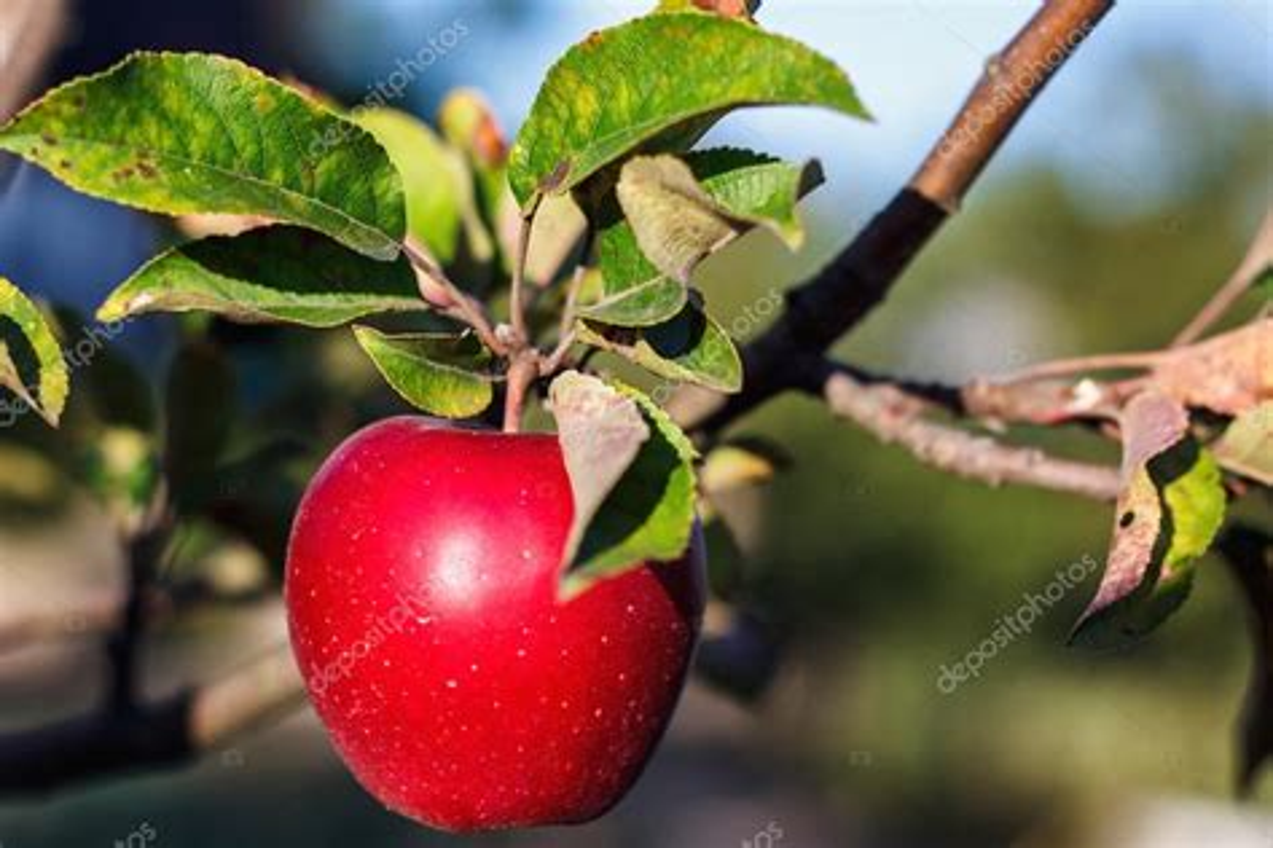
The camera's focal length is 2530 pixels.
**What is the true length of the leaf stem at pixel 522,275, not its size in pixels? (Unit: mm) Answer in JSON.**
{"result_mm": 27}

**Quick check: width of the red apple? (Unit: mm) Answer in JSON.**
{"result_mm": 74}

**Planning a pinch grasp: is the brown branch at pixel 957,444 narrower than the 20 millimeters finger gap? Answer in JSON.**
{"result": true}

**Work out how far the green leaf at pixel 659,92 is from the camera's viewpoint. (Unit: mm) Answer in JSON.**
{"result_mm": 421}

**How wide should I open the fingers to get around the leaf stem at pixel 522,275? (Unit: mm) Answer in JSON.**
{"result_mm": 2}

